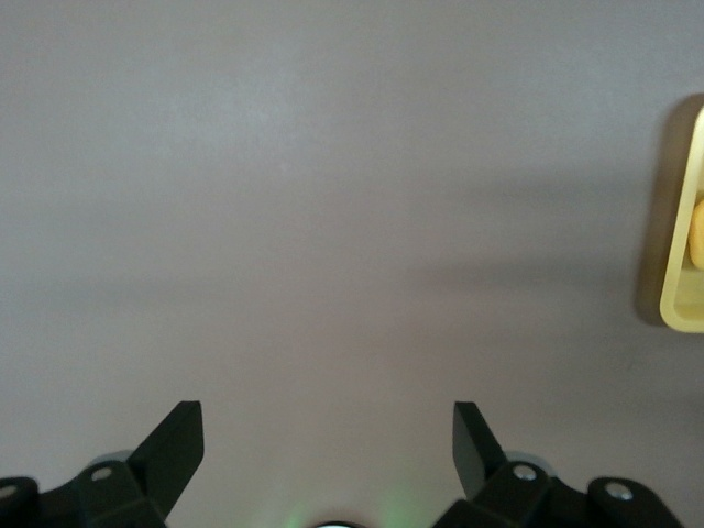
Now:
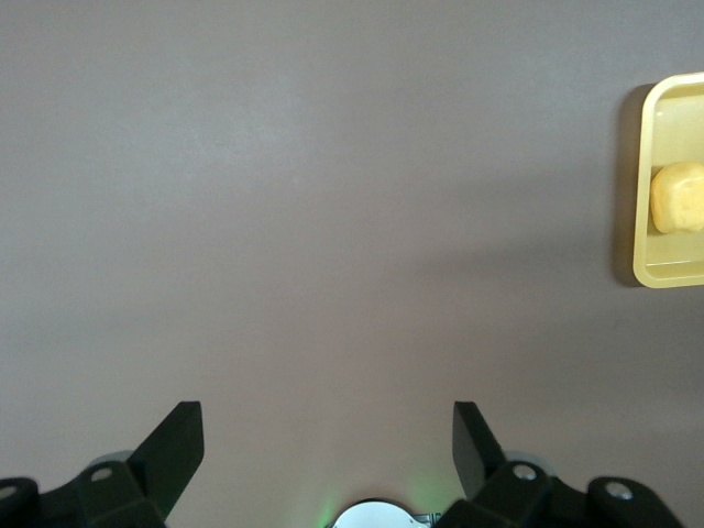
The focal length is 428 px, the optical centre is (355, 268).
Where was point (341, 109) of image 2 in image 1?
[342, 90]
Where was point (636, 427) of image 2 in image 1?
[639, 479]
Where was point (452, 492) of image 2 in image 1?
[427, 524]
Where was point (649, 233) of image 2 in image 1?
[684, 267]
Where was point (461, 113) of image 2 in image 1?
[480, 108]
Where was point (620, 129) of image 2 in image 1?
[665, 143]
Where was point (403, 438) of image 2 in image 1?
[379, 461]
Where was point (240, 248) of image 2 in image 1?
[216, 237]
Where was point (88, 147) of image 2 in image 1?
[54, 108]
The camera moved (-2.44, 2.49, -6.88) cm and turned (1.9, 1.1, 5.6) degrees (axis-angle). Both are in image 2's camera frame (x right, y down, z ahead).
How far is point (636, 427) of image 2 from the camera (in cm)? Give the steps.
Same point in image 1: (639, 479)
Lens distortion: small
Corrected for the turn = (639, 479) rotated by (-1.9, -1.1, -5.6) degrees = (652, 465)
Parallax in y = 465 - 427 = 38 px
Pixels from centre = 465 - 268 = 197 px
Depth = (focal length · move down - pixels from centre · move ahead) / parallax = (428 · 2.49 - 197 · (-6.88)) / 38 = (1065.72 - (-1355.36)) / 38 = 2421.08 / 38 = 63.7 cm
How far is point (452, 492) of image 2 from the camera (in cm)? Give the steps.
Same point in image 1: (427, 524)
Lens distortion: small
Corrected for the turn = (427, 524) rotated by (-1.9, -1.1, -5.6) degrees = (446, 535)
Parallax in y = 535 - 492 = 43 px
Pixels from centre = 535 - 268 = 267 px
Depth = (focal length · move down - pixels from centre · move ahead) / parallax = (428 · 2.49 - 267 · (-6.88)) / 43 = (1065.72 - (-1836.96)) / 43 = 2902.68 / 43 = 67.5 cm
